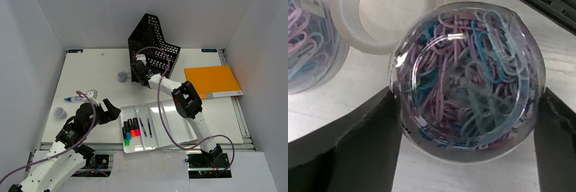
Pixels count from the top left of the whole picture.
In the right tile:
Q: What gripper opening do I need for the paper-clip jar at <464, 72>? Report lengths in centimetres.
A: roughly 5.7 centimetres
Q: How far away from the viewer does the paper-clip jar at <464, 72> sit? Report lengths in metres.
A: roughly 0.129 metres
